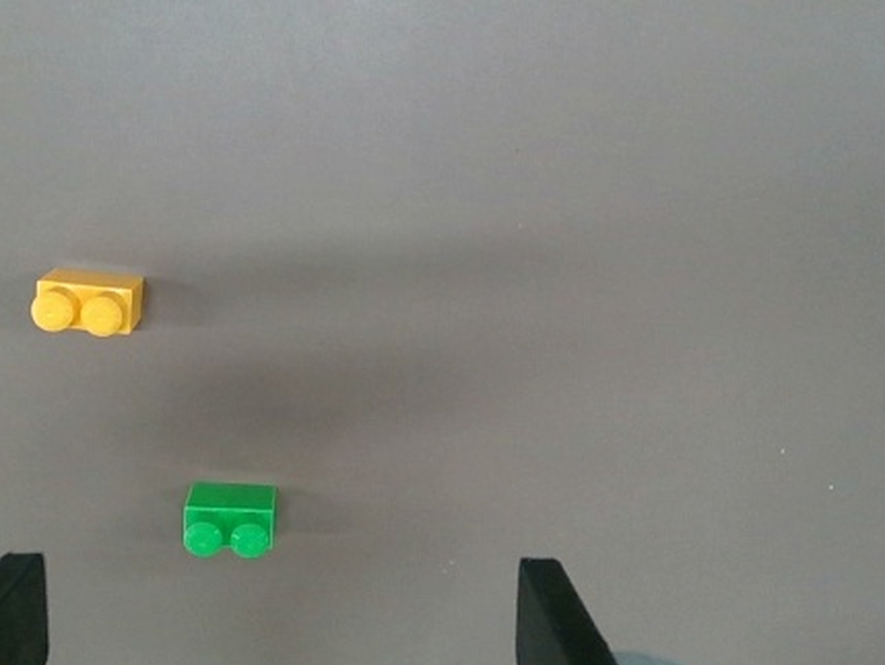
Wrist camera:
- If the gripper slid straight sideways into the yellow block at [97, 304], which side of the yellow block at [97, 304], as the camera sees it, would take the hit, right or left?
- Right
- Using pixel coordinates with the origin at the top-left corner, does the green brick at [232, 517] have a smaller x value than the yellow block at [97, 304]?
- No
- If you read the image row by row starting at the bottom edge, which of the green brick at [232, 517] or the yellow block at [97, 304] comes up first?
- The green brick
